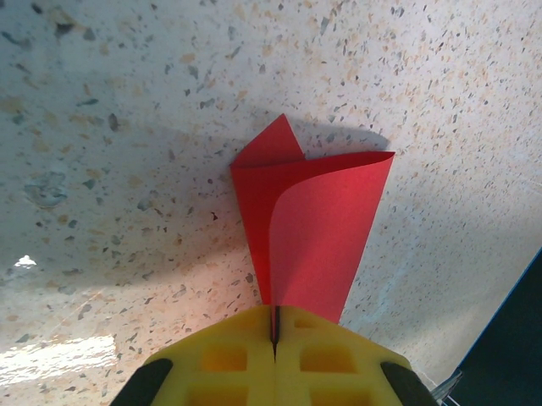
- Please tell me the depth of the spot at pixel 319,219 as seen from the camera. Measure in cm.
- 12.8cm from the camera.
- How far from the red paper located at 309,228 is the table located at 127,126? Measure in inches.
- roughly 3.0in
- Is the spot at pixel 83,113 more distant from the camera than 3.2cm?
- Yes
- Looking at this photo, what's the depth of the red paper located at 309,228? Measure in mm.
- Somewhere near 127mm.
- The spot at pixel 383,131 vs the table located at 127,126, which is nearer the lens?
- The table located at 127,126, it seems.
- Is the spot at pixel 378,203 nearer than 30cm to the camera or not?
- Yes
